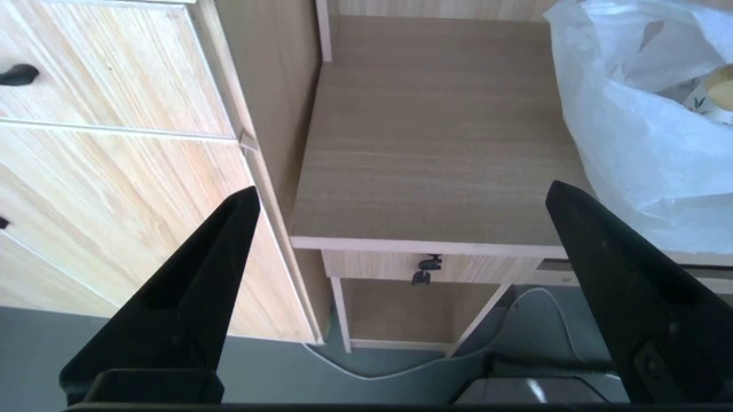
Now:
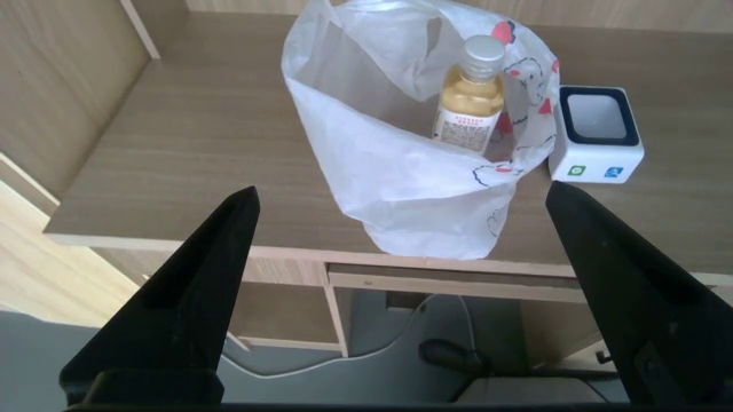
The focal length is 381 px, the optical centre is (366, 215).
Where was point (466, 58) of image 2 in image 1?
out of view
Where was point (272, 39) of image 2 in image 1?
[432, 43]
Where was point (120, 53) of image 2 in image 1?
[308, 56]
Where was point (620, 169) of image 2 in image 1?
out of view
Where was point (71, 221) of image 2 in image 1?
[312, 223]
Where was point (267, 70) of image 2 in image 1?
[441, 73]
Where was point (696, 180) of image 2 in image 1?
out of view
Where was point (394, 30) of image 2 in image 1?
[612, 34]
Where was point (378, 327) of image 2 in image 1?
hidden
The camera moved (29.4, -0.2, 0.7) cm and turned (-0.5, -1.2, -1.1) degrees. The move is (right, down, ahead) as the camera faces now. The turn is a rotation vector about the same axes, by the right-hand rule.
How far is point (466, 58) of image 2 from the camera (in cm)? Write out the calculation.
Same point in image 1: out of view, so can't triangulate
Estimated depth ≈ 33.8 cm
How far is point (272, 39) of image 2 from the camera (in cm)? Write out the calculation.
Same point in image 1: (432, 43)
Lens distortion: small
With the camera's turn undone = (432, 43) rotated by (0.5, 1.2, 1.1) degrees = (444, 40)
Shift in x = 444 − 272 = 172 px
Pixels from centre = 444 − 366 = 78 px
Depth = (focal length × move right − pixels from centre × move ahead) / shift = (381 × 29.4 − 78 × 0.7) / 172 = (11201.4 − 54.6) / 172 = 11146.8 / 172 = 64.8 cm
